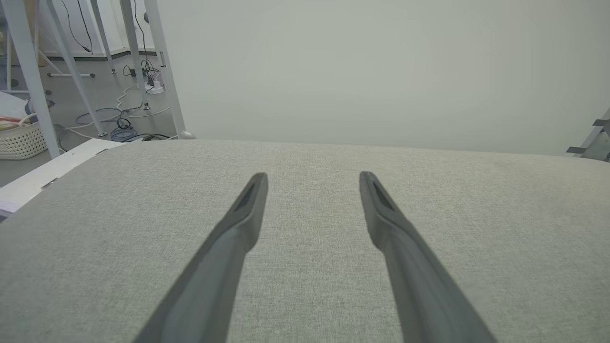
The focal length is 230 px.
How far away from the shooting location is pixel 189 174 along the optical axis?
316 millimetres

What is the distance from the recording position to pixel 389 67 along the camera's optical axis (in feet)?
1.770

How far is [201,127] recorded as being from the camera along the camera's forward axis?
2.178 feet

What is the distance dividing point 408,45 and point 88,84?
240.1 cm

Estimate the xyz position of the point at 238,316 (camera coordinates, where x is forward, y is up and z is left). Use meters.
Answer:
(0.174, -0.117, 0.051)

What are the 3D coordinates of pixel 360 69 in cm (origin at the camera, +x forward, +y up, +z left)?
(54.5, 22.2, -13.2)

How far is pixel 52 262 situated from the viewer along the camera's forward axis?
0.201m

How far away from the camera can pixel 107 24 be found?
2.178 m

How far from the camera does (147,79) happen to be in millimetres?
1813

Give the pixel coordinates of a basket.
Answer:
(19,141)

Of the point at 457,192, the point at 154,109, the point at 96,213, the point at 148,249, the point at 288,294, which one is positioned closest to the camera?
the point at 288,294

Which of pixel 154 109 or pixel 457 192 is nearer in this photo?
pixel 457 192

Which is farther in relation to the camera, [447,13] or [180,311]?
[447,13]

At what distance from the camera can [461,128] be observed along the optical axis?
0.618 metres

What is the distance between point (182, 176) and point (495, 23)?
26.45 inches

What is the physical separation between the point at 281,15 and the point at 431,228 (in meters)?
0.493

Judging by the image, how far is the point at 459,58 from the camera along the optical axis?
51.8cm

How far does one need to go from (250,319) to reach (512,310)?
214 mm
